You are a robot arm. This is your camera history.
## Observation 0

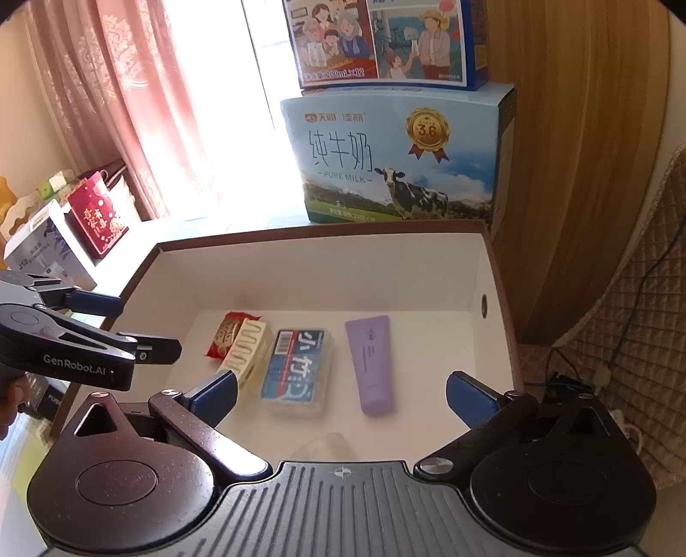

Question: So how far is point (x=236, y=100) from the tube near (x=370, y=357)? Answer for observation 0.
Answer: About 149.2 cm.

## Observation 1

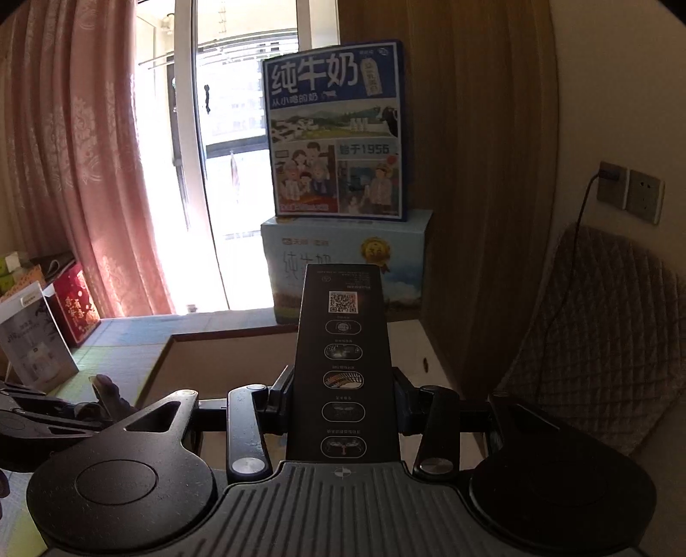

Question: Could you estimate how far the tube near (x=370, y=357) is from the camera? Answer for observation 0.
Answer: About 28.7 cm.

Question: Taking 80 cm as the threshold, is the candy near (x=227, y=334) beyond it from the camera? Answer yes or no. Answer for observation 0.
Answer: No.

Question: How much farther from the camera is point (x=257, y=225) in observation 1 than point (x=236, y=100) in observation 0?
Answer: 37.5 cm.

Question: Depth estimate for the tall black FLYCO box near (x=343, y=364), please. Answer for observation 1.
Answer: About 12.2 cm.

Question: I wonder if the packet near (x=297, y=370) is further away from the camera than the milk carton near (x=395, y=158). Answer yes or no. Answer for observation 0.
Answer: No.

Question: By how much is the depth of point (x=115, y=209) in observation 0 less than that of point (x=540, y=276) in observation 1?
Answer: 16.1 cm.

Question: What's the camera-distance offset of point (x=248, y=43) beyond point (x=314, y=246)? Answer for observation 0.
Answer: About 78.8 cm.

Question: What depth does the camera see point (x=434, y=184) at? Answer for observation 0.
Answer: About 32.3 cm.

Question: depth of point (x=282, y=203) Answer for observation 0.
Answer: About 55.4 cm.

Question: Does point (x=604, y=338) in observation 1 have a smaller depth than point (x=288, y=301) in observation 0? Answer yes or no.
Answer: No.

